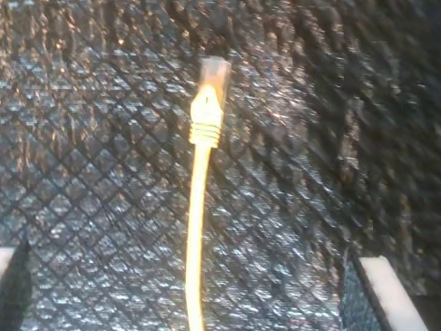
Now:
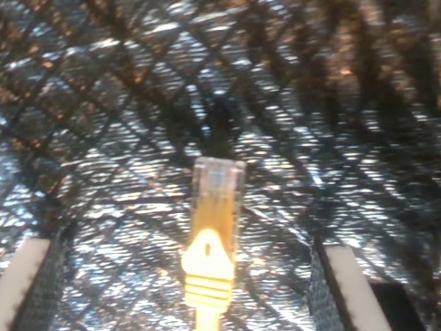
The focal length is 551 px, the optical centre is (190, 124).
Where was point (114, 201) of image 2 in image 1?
[155, 81]
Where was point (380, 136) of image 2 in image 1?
[308, 59]
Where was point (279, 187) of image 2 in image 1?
[250, 83]
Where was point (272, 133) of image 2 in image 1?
[248, 50]
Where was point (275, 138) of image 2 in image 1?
[249, 53]
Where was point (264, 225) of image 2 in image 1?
[240, 107]
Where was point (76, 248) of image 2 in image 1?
[129, 107]
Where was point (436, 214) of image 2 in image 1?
[340, 113]
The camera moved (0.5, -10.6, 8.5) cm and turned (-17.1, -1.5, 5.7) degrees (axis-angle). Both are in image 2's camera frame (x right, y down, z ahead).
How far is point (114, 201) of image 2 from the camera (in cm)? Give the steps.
In image 1: (155, 81)
Lens distortion: small
Without the rotation = (155, 81) rotated by (17.1, 1.5, -5.7) degrees = (155, -90)
Shift in y = -90 - 201 = -291 px
Pixels from centre = -90 - 124 = -214 px
Depth = (focal length * move down - pixels from centre * move ahead) / shift = (551 * (-10.6) - (-214) * 8.5) / (-291) = (-5840.6 - (-1819)) / (-291) = -4021.6 / (-291) = 13.8 cm
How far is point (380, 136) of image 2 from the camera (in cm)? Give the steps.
In image 1: (308, 59)
Lens distortion: small
Without the rotation = (308, 59) rotated by (17.1, 1.5, -5.7) degrees = (318, -134)
Shift in y = -134 - 136 = -270 px
Pixels from centre = -134 - 124 = -258 px
Depth = (focal length * move down - pixels from centre * move ahead) / shift = (551 * (-10.6) - (-258) * 8.5) / (-270) = (-5840.6 - (-2193)) / (-270) = -3647.6 / (-270) = 13.5 cm
